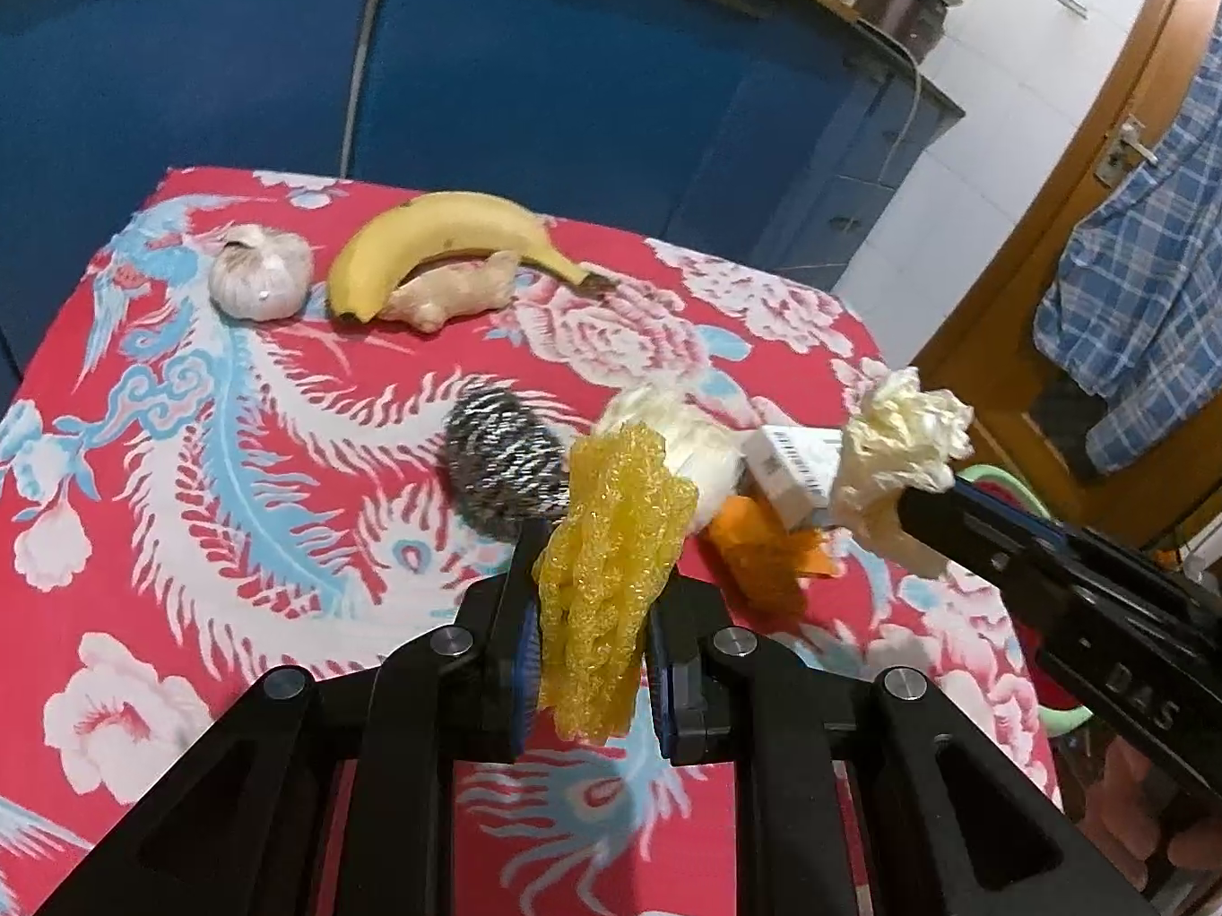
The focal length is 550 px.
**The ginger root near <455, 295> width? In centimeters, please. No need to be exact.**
3 cm

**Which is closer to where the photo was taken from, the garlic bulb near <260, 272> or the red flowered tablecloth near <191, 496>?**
the red flowered tablecloth

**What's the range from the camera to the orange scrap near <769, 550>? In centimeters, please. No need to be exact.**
22 cm

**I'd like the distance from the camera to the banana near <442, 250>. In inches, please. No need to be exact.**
11 in

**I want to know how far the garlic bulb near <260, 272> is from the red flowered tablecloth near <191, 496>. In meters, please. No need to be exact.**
0.10 m

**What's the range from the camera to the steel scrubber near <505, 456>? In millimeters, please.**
190 mm

